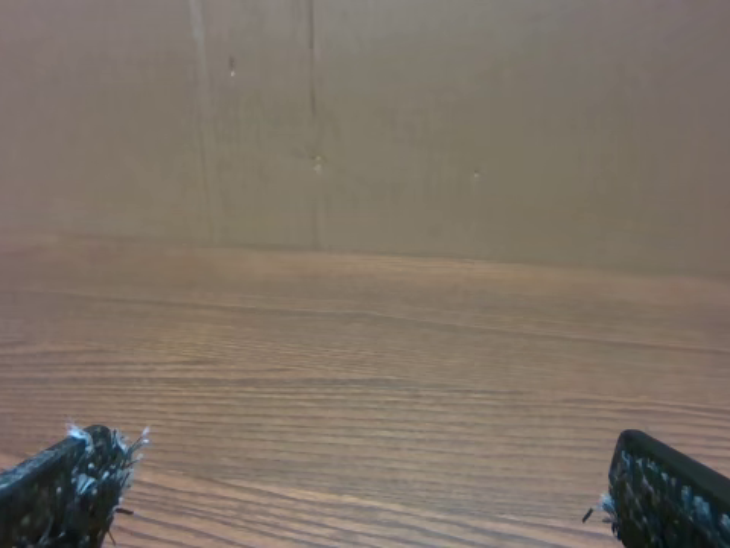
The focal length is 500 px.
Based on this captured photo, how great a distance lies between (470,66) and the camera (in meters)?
0.534

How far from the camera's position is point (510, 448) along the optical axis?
13.26 inches

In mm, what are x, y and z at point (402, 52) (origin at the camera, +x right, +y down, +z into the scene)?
(41, -243, 540)

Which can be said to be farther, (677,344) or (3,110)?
(3,110)

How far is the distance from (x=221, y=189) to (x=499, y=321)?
38.8 centimetres

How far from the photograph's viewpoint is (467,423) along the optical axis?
0.359m

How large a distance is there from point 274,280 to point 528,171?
0.319 m

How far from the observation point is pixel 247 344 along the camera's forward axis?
17.87 inches

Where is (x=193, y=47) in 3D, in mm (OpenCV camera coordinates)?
(-200, -264, 576)

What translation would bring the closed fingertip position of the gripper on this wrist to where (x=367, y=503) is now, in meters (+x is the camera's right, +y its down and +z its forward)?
(0.000, 0.104, 0.204)

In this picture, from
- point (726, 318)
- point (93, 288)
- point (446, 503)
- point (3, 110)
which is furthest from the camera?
point (3, 110)

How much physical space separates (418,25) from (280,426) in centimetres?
43.1

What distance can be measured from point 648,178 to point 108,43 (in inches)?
25.61

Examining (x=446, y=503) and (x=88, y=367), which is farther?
(x=88, y=367)

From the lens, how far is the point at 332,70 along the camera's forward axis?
56.1cm

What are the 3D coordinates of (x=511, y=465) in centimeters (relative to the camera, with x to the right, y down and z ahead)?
(9.7, 12.6, 32.4)

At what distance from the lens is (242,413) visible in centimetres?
37.1

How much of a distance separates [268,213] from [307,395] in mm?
318

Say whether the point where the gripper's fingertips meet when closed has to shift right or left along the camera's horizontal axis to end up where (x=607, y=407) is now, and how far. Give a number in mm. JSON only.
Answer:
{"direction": "right", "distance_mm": 183}

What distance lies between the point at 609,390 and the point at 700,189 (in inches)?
11.87

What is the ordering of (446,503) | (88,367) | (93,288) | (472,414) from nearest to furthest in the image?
(446,503)
(472,414)
(88,367)
(93,288)

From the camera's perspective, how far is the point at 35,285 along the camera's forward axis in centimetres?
56.8

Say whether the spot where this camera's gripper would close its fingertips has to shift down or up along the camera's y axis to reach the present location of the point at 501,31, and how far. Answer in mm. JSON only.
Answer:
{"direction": "up", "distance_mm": 290}

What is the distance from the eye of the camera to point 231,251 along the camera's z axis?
25.65 inches

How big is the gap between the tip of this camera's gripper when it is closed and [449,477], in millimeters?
247

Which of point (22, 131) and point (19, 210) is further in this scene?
point (19, 210)

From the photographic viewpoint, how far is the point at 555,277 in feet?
1.881
